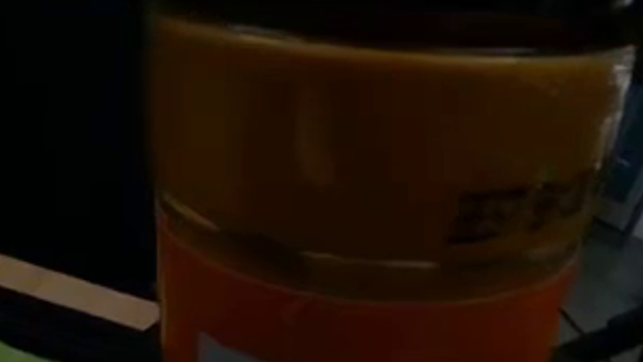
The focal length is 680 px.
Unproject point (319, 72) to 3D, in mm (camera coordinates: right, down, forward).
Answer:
(0, -9, 56)

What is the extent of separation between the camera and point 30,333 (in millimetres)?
630

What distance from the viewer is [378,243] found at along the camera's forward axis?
0.060m

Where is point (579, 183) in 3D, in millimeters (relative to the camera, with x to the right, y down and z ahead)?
(23, 0, 64)

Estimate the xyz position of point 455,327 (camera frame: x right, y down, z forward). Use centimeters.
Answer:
(1.2, 1.4, 6.4)

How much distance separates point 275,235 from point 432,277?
15 mm

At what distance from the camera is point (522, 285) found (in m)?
0.065

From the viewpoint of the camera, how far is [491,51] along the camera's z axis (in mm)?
58

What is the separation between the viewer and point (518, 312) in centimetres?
6.6

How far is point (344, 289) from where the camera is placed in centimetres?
6.2

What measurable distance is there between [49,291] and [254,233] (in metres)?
0.744

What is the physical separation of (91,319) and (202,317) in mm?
688

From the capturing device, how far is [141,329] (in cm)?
72.6

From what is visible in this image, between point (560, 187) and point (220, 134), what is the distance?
0.100 feet

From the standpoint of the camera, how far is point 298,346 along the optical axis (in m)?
0.064

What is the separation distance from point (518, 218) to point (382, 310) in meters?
0.015

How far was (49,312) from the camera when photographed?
0.683 m
